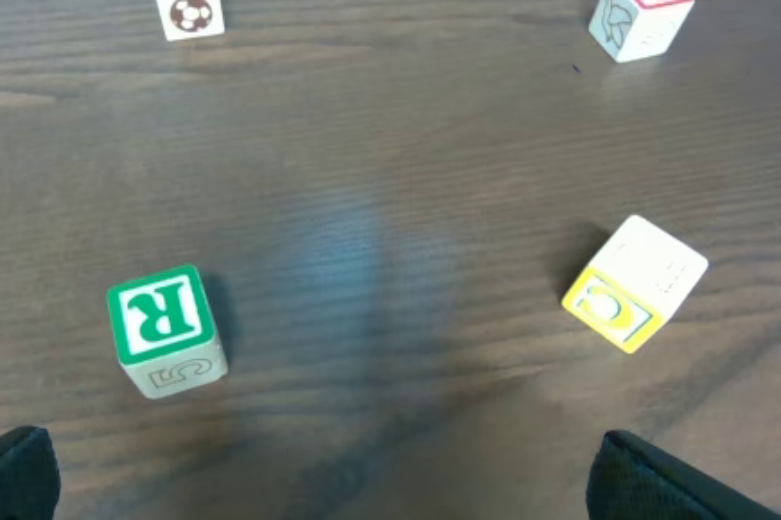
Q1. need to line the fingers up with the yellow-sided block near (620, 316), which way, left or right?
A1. Right

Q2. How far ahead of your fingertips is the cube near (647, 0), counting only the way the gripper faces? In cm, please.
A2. 22.5 cm

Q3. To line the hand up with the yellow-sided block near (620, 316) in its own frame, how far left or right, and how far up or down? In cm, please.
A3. Right by 10.4 cm and down by 3.4 cm

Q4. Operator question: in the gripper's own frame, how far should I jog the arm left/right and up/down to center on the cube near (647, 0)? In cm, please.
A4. Right by 15.4 cm and up by 6.0 cm

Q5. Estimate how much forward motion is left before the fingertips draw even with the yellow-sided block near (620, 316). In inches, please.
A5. 3.9 in

